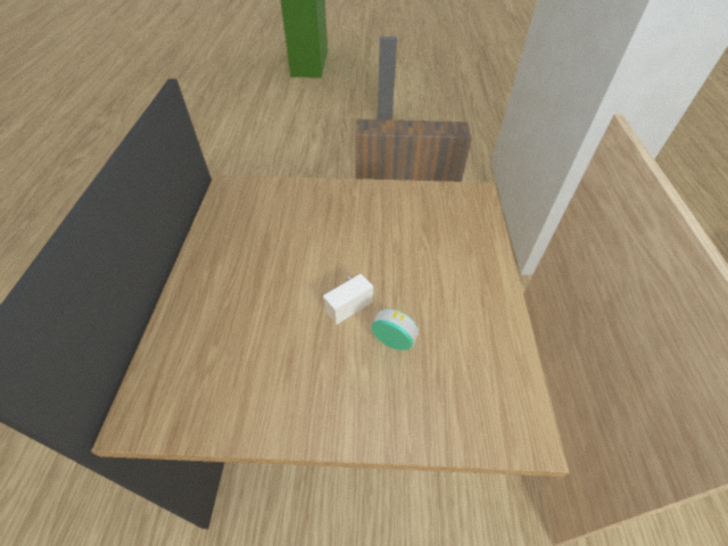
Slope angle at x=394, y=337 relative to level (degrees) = 90 degrees
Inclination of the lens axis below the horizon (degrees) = 50 degrees
